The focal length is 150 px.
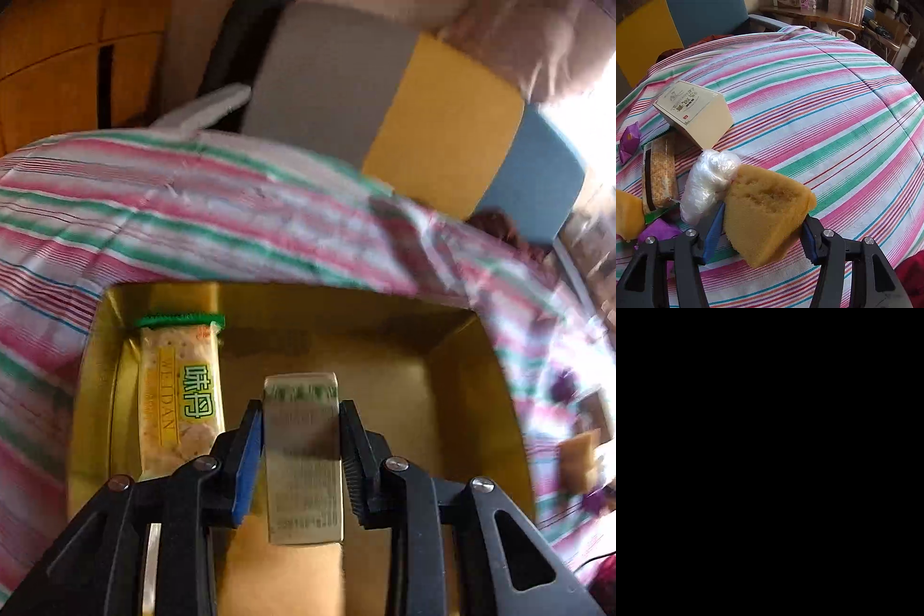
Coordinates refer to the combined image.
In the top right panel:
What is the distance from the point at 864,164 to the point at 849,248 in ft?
0.36

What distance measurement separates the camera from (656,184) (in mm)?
118

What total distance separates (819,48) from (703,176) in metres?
0.36

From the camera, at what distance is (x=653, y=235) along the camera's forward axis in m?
0.08

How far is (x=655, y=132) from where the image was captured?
0.572 ft

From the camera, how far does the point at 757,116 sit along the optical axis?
175 mm

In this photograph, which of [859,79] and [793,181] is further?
[859,79]

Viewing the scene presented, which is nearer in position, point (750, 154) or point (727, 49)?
point (750, 154)

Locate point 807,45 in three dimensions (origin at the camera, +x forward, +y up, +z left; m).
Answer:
(0.275, 0.268, -0.095)

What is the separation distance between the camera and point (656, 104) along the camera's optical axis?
0.443 feet

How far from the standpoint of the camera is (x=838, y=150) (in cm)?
15.1

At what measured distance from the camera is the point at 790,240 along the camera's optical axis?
0.09m

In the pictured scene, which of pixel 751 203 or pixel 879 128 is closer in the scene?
pixel 751 203

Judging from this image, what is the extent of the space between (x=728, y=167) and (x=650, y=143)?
12.5 centimetres

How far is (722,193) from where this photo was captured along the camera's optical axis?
11.0cm

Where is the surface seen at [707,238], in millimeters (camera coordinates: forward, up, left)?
(65, -46, 34)

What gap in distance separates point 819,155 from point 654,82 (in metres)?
0.34
